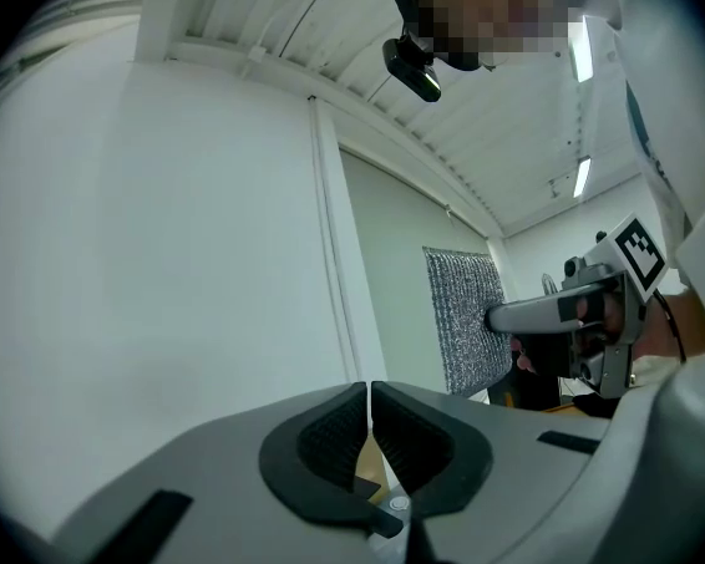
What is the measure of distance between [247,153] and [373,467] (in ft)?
3.407

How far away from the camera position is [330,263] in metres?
0.580

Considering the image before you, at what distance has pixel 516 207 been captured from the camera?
2.605 meters

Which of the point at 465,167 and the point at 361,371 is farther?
the point at 465,167

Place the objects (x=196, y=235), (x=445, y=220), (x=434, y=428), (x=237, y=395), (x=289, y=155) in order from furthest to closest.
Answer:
1. (x=445, y=220)
2. (x=289, y=155)
3. (x=196, y=235)
4. (x=237, y=395)
5. (x=434, y=428)

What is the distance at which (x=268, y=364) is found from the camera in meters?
0.386

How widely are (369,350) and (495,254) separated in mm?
3699

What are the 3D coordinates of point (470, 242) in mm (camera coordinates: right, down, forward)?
(1584, -561, 2262)

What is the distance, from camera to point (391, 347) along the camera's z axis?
2.786ft

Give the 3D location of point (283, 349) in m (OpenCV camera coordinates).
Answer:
(-0.165, 0.158, 0.417)

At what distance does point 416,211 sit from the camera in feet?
4.995

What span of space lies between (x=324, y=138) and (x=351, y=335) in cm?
88.6

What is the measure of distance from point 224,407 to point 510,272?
4568 millimetres

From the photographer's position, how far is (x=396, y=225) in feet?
4.059

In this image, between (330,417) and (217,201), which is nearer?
(330,417)

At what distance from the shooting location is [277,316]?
43.8 cm

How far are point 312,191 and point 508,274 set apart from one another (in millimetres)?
4131

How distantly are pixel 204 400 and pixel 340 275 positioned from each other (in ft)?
1.523

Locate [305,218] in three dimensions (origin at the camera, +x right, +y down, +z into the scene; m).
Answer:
(-0.153, -0.208, 0.595)

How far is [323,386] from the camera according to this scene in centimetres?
43.2

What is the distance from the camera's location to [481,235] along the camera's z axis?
2.844 m

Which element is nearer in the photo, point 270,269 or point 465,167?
point 270,269

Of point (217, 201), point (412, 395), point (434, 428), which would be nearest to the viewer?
point (434, 428)
